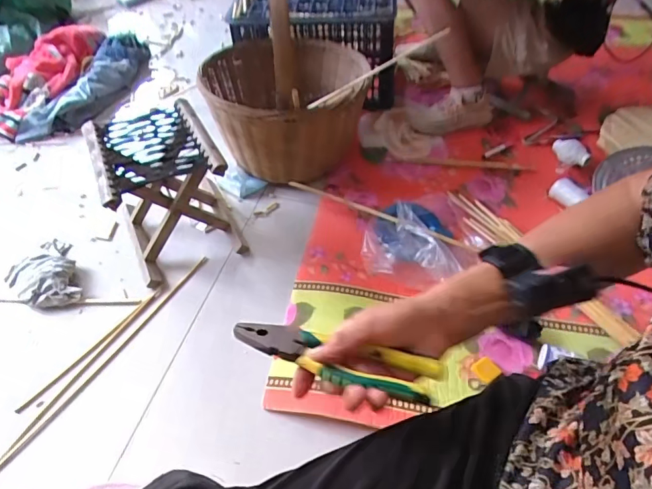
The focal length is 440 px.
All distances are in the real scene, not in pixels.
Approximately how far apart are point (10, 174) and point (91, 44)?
1.463ft

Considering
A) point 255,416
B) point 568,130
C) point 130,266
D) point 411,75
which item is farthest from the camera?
point 411,75

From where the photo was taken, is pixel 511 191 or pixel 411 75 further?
pixel 411 75

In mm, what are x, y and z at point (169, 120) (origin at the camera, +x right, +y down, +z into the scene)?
(-303, -240, 864)

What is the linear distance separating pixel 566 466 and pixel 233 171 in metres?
0.89

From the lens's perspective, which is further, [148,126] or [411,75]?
[411,75]

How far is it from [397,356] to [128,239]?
0.79 metres

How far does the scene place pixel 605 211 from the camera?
0.41 metres

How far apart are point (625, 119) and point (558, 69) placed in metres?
0.26

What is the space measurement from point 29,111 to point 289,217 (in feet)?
2.50

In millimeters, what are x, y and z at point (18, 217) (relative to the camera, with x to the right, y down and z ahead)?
(-714, -62, 1033)

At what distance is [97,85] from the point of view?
1238 mm

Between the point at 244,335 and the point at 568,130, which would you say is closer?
the point at 244,335

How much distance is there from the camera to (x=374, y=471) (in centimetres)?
32.8

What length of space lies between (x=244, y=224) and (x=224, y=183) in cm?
11.6

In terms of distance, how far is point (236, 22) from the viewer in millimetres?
867

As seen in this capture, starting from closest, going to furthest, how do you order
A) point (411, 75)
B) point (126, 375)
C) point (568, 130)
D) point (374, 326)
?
point (374, 326) < point (126, 375) < point (568, 130) < point (411, 75)

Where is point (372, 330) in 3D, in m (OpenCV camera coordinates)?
(0.039, 0.073, 0.375)

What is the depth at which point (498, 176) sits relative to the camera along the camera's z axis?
118.2 centimetres

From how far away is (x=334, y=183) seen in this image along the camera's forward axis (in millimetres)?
1099

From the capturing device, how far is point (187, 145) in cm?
84.2

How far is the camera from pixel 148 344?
87.9 cm

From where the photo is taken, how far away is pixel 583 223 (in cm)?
41.4
